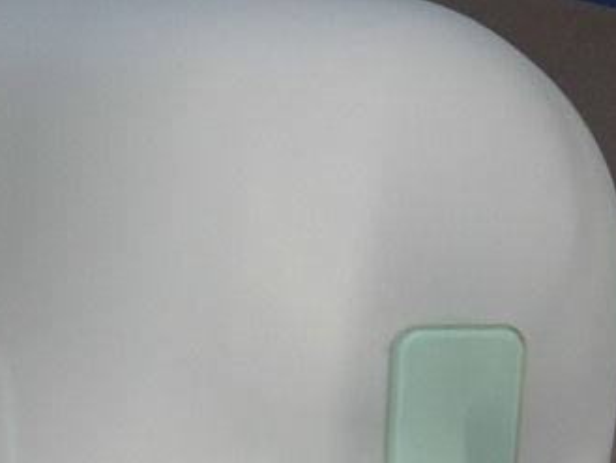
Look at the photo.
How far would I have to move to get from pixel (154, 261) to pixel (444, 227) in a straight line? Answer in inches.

about 2.1 in

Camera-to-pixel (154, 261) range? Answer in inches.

about 6.3 in

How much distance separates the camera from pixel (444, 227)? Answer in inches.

about 6.2 in

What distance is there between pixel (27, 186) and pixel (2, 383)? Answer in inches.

about 1.5 in

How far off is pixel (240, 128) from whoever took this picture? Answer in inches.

about 6.1 in

